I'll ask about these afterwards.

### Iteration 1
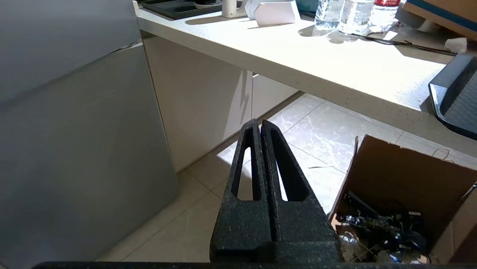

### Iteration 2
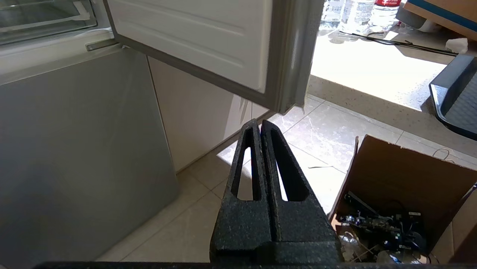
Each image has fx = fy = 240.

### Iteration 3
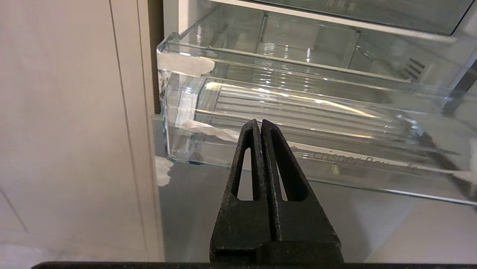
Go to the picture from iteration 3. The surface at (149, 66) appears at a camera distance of 51.7cm.
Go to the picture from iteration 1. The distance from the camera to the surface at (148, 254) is 94.5cm.
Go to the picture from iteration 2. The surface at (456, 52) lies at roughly 52.6cm from the camera.
